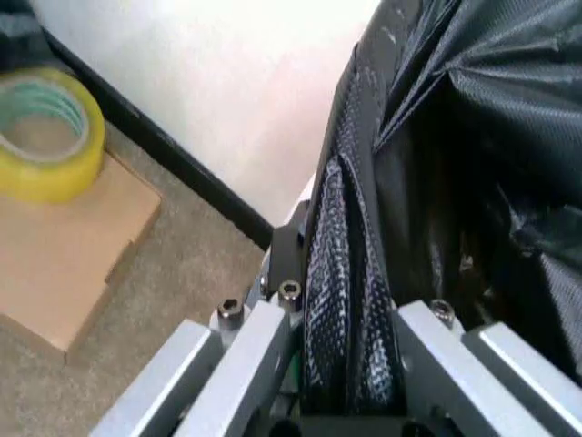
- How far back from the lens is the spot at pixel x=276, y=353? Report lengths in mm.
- 79 millimetres
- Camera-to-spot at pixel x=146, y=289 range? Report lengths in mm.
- 421 millimetres
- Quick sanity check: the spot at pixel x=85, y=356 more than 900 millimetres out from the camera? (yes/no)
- no
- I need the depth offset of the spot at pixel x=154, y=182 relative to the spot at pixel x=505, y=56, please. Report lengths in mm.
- 367 millimetres
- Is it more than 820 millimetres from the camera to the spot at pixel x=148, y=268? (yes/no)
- no
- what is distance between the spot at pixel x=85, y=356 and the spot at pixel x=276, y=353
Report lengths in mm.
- 379 millimetres
